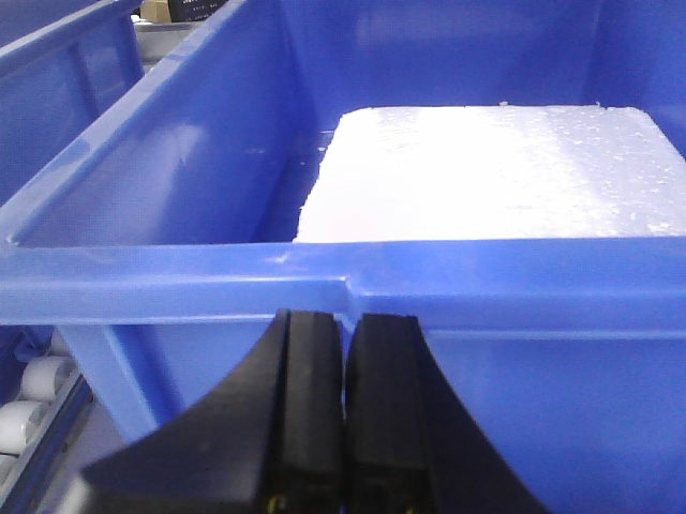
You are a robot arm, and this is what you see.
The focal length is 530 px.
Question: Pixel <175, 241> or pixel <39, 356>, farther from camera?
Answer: Pixel <39, 356> sits farther back.

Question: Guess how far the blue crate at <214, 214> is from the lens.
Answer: Around 13.5 in.

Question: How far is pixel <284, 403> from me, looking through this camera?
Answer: The camera is 3.4 in from pixel <284, 403>.

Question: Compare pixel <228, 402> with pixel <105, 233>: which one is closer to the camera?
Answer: Pretty sure it's pixel <228, 402>.

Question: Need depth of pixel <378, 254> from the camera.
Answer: About 5.8 in.

